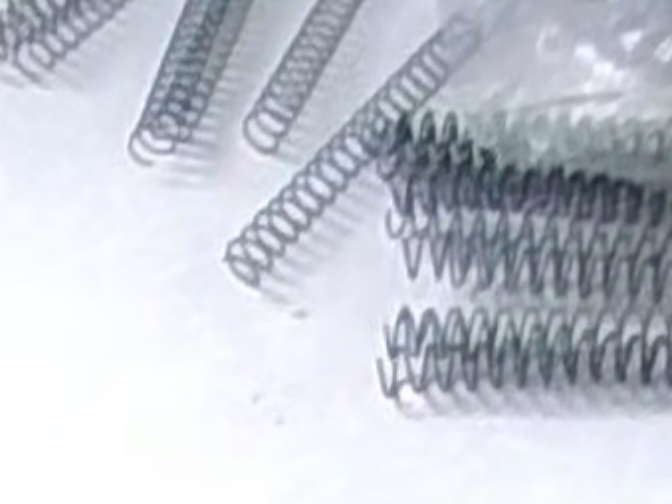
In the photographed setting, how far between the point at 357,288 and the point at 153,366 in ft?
0.19

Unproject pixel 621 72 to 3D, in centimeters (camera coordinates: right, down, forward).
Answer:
(7.7, -4.8, 43.2)

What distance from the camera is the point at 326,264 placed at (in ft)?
1.44

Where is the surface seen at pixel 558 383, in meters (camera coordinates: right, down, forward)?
(0.056, 0.033, 0.403)

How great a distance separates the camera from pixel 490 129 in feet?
1.41

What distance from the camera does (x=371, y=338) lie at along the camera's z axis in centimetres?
40.6

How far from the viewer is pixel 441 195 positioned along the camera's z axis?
0.45 meters

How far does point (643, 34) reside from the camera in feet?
1.42

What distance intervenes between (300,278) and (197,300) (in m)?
0.03

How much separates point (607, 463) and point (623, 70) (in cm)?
11.0

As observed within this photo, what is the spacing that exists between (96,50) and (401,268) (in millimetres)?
145

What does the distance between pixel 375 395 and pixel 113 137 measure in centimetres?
12.4

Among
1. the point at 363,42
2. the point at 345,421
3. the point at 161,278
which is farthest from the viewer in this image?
the point at 363,42

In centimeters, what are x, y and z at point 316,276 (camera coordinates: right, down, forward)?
(-0.5, 0.7, 43.7)

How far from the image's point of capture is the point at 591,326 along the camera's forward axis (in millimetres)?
413

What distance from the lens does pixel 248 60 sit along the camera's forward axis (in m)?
0.49

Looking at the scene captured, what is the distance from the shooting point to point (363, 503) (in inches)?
15.07

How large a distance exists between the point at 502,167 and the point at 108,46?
0.477ft

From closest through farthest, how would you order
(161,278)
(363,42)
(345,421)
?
(345,421), (161,278), (363,42)

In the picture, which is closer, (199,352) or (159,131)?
(199,352)

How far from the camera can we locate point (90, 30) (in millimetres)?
516

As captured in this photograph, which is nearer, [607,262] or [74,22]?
[607,262]

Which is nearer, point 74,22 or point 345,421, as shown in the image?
point 345,421
